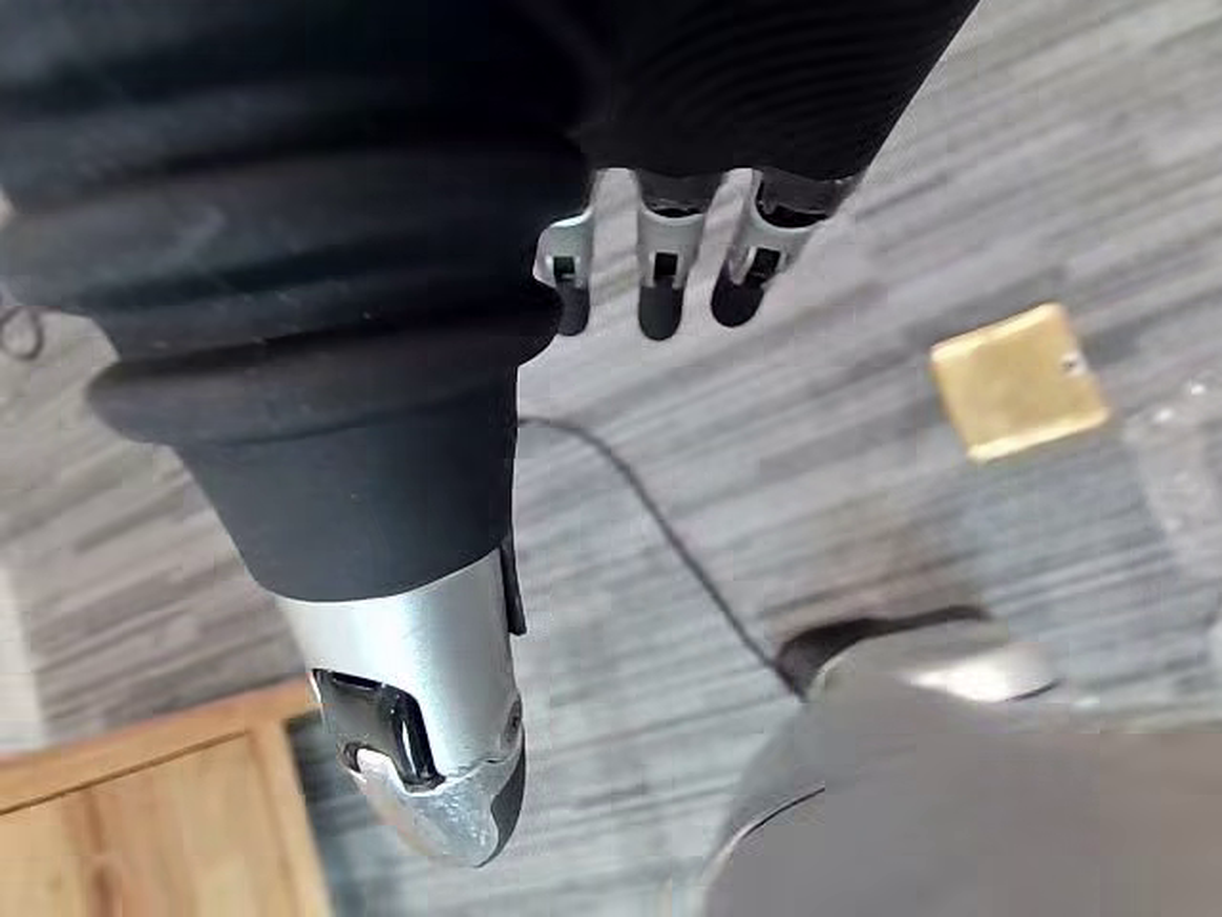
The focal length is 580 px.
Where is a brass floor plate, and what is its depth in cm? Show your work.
Location: (1016, 381)
Edges: (995, 323), (1040, 443)
Span in the image = sqrt((1040 - 995)^2 + (443 - 323)^2) = 128 px
True span ≈ 11.5 cm
Distance from the camera = focal length * true span / span in the image = 580 * 11.5 / 128 = 52.1 cm
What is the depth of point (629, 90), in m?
0.06
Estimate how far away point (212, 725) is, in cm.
58.8
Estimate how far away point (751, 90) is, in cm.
7.0
